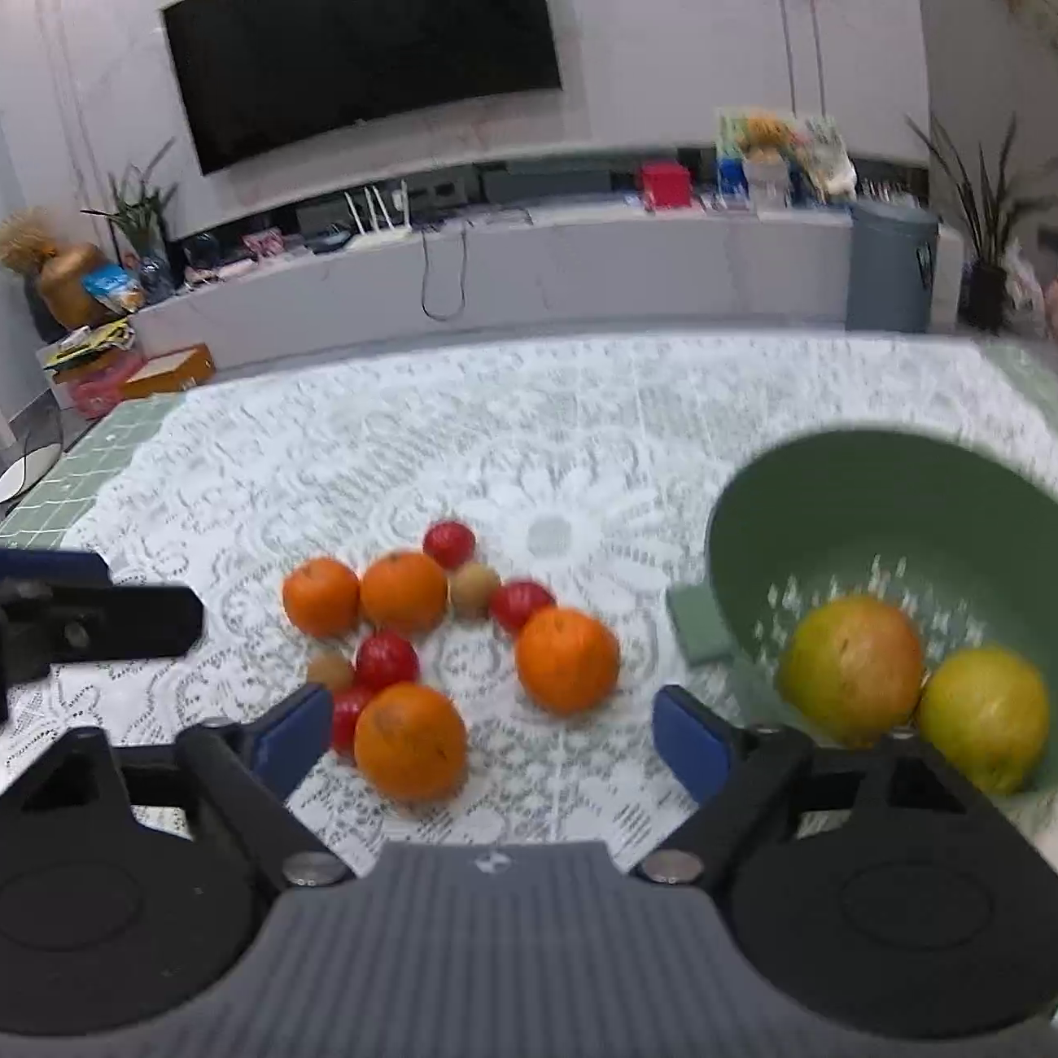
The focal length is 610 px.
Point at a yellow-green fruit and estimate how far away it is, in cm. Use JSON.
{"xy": [853, 659], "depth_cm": 18.8}
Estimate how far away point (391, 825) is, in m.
0.234
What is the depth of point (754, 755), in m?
0.087
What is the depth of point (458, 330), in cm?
175.4
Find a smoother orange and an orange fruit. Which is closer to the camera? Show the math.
Smoother orange: at (320, 592), depth ≈ 30.6 cm
Orange fruit: at (568, 655), depth ≈ 24.3 cm
Compare the depths: 24.3 < 30.6
Answer: orange fruit
